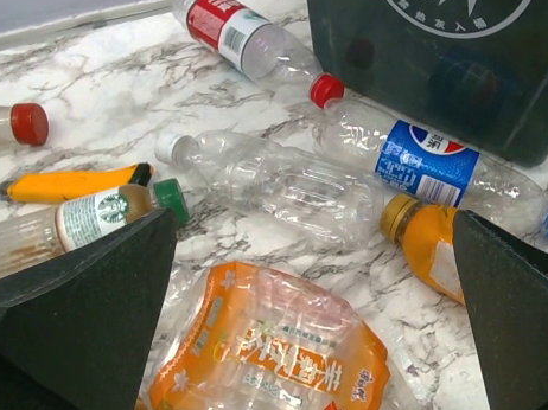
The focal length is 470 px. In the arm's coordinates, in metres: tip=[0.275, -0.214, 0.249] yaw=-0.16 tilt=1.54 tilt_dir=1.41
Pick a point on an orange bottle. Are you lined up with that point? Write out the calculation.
Orange bottle: pixel (419, 226)
Spot straight below the gripper: (318, 374)
Error right in the image ≈ 0.075 m
Error up in the image ≈ 0.106 m
Image right, in the arm's axes = (cos(yaw), sin(yaw)) = (cos(-0.16), sin(-0.16)) = (0.987, -0.159)
Image up, in the arm's axes = (-sin(yaw), cos(yaw)) = (0.159, 0.987)
Move = error right × image right + error up × image up = 0.075 × (0.987, -0.159) + 0.106 × (0.159, 0.987) = (0.091, 0.093) m
Target = tip + move = (0.275, -0.214) + (0.091, 0.093) = (0.366, -0.121) m
Length of the move = √(0.091² + 0.093²) = 0.130 m
Lined up (within 0.02 m)? 0.130 ≥ 0.02, so no
